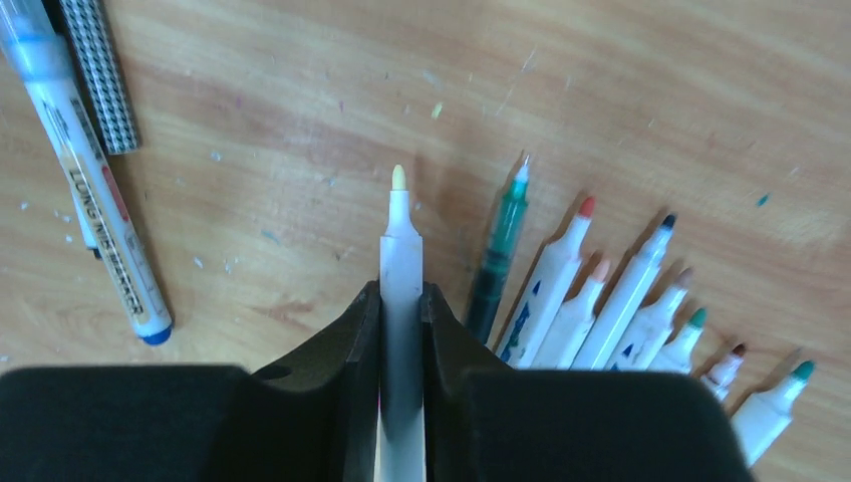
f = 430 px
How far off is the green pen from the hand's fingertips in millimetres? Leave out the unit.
42
